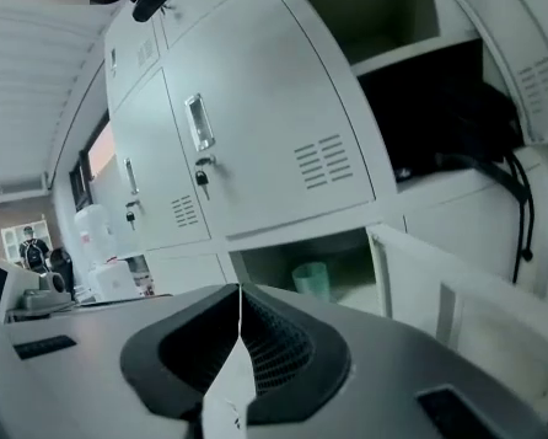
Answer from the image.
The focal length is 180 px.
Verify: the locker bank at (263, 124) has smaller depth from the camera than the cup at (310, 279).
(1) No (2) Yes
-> 2
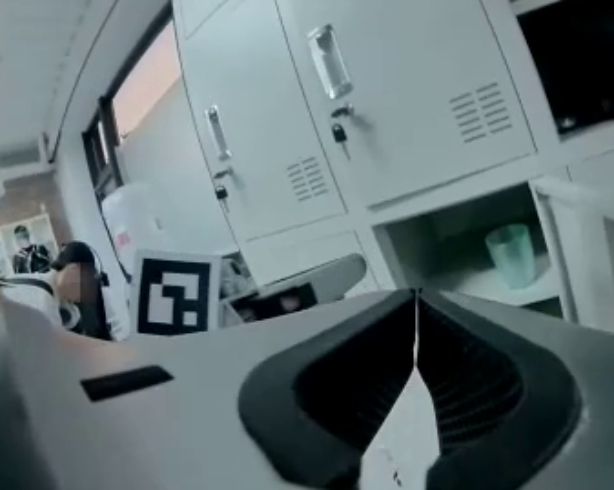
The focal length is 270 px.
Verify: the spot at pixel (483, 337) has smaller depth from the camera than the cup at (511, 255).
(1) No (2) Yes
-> 2
